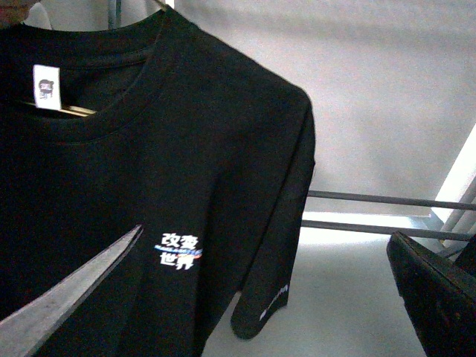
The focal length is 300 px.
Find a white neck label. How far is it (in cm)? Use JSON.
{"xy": [47, 87], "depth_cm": 23.0}
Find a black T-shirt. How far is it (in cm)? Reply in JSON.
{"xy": [187, 149], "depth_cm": 25.2}
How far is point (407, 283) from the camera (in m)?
0.089
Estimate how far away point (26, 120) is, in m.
0.226
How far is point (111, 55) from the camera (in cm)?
22.7
